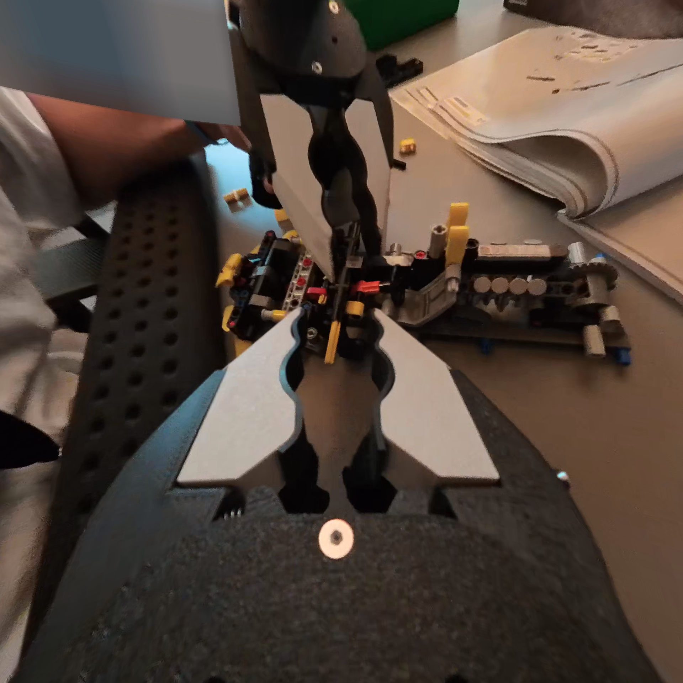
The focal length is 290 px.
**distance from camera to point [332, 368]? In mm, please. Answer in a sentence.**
Point [332, 368] has a depth from the camera of 181 mm.

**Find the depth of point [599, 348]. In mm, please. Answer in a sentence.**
The range from the camera to point [599, 348] is 141 mm.

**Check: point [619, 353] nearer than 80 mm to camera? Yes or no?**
no

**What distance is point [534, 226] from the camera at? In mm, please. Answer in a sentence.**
Point [534, 226] lies at roughly 201 mm from the camera.

